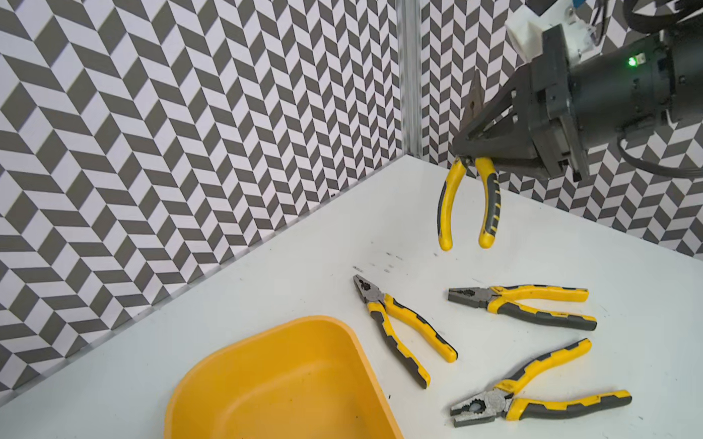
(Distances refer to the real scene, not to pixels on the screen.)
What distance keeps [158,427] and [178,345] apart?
3.73 inches

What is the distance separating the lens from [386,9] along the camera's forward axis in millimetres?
613

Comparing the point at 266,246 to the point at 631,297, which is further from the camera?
the point at 266,246

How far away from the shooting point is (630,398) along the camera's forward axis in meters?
0.287

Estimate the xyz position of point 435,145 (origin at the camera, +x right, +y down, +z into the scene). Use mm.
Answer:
(187, -145, 728)

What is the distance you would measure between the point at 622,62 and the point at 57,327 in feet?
1.987

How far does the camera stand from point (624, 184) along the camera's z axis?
1.624 feet

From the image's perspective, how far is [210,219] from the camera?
523 millimetres

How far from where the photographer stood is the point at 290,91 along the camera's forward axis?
0.542 m

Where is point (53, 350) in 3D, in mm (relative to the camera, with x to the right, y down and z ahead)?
(-353, 151, 440)

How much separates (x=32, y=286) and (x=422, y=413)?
44.2cm

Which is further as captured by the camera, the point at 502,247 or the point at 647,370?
the point at 502,247

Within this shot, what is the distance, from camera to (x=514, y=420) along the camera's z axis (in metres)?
0.296

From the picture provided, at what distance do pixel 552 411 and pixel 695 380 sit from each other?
0.171 meters

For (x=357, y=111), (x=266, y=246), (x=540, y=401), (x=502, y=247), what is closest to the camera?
(x=540, y=401)

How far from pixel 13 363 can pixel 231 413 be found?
0.871ft

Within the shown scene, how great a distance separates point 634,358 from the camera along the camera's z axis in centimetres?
32.9

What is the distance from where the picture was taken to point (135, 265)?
1.558 ft

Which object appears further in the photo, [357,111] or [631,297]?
[357,111]

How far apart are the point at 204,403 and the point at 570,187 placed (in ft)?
2.017

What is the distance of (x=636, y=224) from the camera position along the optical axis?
0.503 m

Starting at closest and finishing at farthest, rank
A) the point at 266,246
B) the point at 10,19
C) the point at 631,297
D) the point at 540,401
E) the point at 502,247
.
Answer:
the point at 540,401 → the point at 10,19 → the point at 631,297 → the point at 502,247 → the point at 266,246

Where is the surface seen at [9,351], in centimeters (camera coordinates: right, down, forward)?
(-37.5, 14.0, 41.4)
